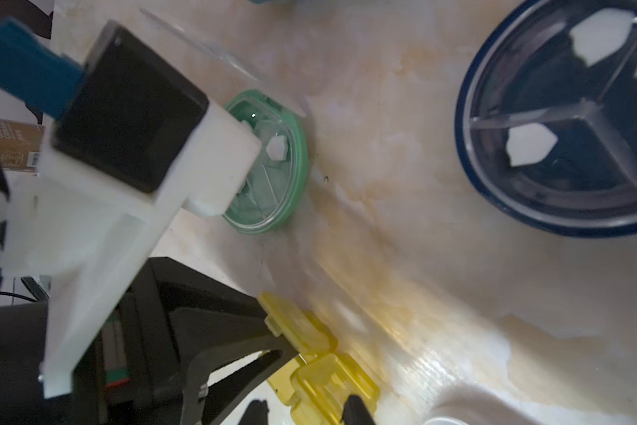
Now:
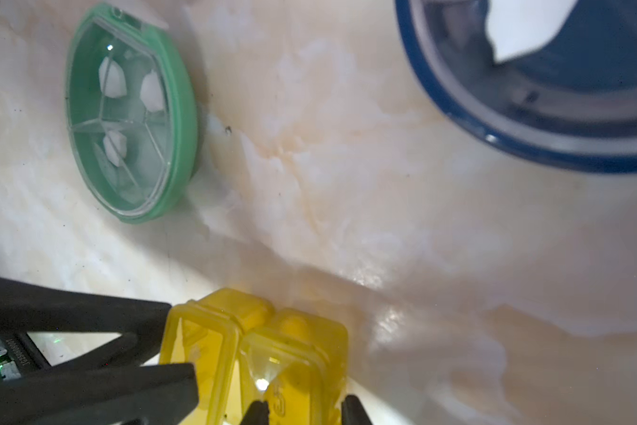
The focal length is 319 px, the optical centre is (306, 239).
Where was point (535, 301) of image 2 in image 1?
[530, 312]
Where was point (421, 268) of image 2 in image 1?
[456, 285]
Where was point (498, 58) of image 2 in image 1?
[512, 164]
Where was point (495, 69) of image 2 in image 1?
[510, 171]
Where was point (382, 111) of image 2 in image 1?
[438, 182]
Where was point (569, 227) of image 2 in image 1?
[553, 267]
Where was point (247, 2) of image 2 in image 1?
[353, 101]
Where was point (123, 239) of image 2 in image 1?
[224, 245]
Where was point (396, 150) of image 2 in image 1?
[445, 207]
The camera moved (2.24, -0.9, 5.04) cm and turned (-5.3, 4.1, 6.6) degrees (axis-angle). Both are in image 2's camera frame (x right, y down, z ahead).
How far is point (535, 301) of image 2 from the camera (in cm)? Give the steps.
In image 1: (530, 312)
Lens distortion: small
Without the rotation = (530, 312) rotated by (5.3, -4.1, -6.6) degrees = (500, 256)
Disparity in y = 256 − 301 = -45 px
Pixels from centre = 256 − 239 = 17 px
Depth = (focal length × move down − pixels from centre × move ahead) / disparity = (319 × (-0.9) − 17 × 5.04) / (-45) = (-287.1 − 85.68) / (-45) = -372.78 / (-45) = 8.3 cm
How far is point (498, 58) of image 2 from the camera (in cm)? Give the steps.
In image 1: (512, 164)
Lens distortion: small, but non-square pixels can throw off triangulation
Estimated depth ≈ 6.3 cm
